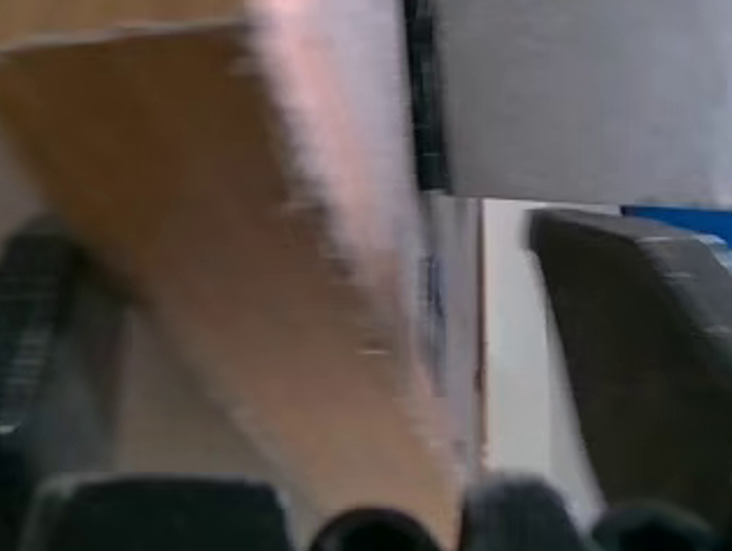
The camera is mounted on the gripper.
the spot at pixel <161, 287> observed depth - 8.2 centimetres
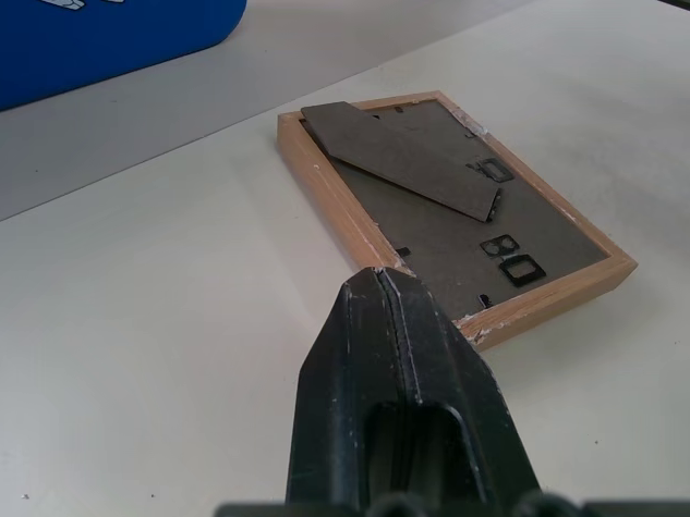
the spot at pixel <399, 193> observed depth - 20.5 centimetres
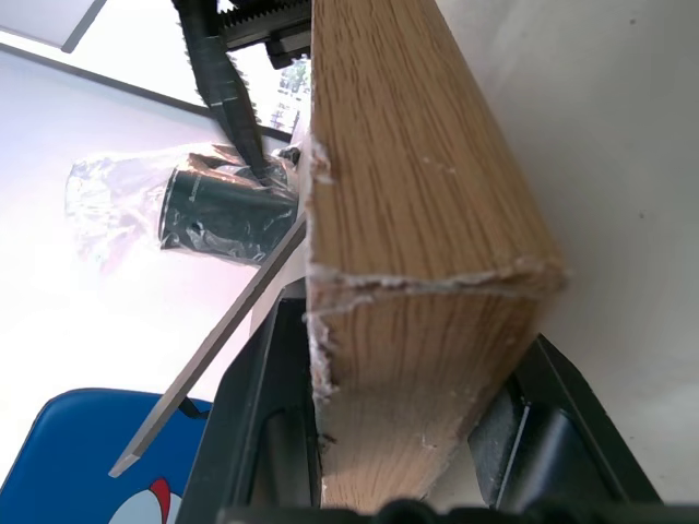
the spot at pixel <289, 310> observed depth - 7.6 centimetres
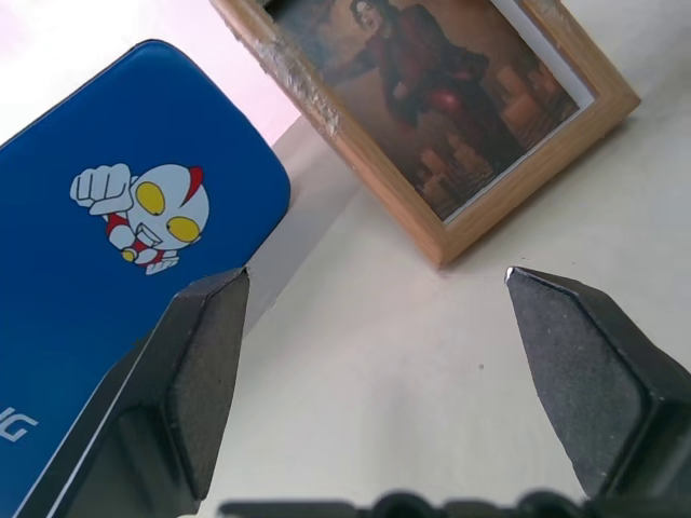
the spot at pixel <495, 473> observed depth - 11.8 centimetres
